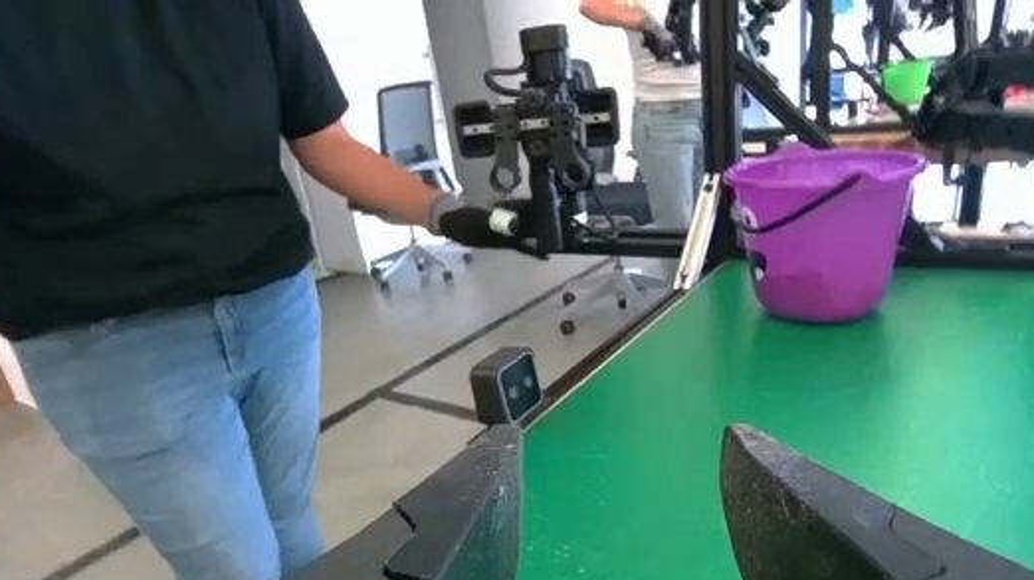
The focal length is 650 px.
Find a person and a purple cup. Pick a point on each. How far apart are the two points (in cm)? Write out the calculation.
Person: pixel (145, 297), depth ≈ 61.4 cm
Purple cup: pixel (830, 236), depth ≈ 52.0 cm
Difference in the image plane ≈ 62.3 cm
Depth difference = 61.4 - 52.0 = 9.4 cm
Total distance = √(difference in the image plane² + depth difference²) = √(62.3² + 9.4²) = 63.0 cm
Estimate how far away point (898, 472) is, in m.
0.36
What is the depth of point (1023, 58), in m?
0.57
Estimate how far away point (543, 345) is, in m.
2.99
